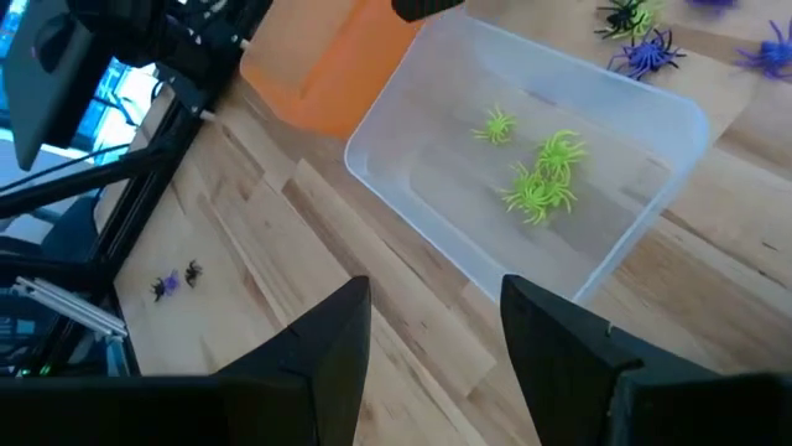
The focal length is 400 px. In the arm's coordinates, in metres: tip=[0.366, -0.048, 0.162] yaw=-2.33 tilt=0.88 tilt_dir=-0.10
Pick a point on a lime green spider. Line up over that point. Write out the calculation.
Lime green spider: pixel (526, 198)
Spot straight below the gripper: (587, 321)
Error right in the image ≈ -0.028 m
Error up in the image ≈ 0.082 m
Image right, in the arm's axes = (cos(yaw), sin(yaw)) = (cos(-2.33), sin(-2.33)) = (-0.688, -0.725)
Image up, in the arm's axes = (-sin(yaw), cos(yaw)) = (0.725, -0.688)
Move = error right · image right + error up · image up = -0.028 · (-0.688, -0.725) + 0.082 · (0.725, -0.688) = (0.079, -0.036) m
Target = tip + move = (0.366, -0.048) + (0.079, -0.036) = (0.445, -0.084) m
Distance to move = √(0.079² + (-0.036)²) = 0.087 m
Lined up before moving (within 0.02 m)? 0.087 ≥ 0.02, so no
